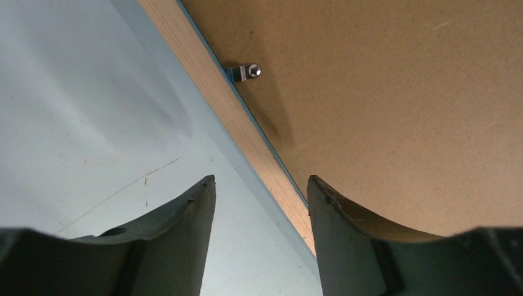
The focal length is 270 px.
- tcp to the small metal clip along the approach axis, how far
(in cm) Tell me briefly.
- Still 3.9 centimetres.
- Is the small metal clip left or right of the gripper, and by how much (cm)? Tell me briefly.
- Something like 0.7 centimetres left.
